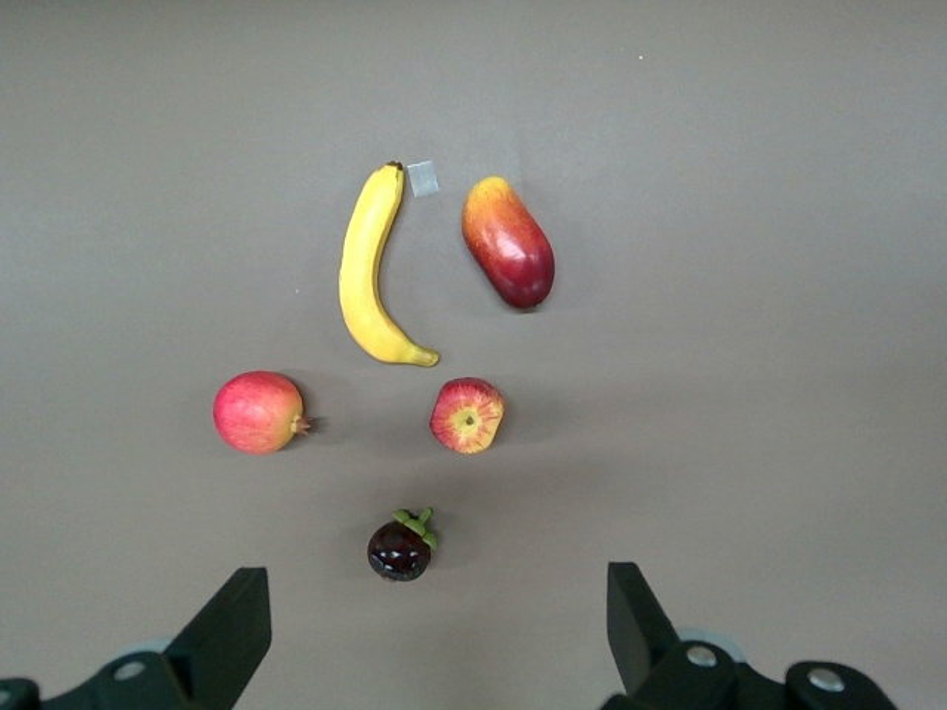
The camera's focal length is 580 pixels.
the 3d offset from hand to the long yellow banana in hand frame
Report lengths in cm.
left by 8.7 centimeters / up by 6.0 centimeters / forward by 37.1 centimeters

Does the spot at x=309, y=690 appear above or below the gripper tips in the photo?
below

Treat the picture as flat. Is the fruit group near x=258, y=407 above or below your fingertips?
above

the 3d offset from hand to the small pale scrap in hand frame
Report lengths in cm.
left by 4.3 centimeters / up by 20.2 centimeters / forward by 39.4 centimeters

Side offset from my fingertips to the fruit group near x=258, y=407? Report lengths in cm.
left by 18.7 centimeters

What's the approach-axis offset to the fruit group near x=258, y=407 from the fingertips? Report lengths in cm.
approximately 34.7 centimeters

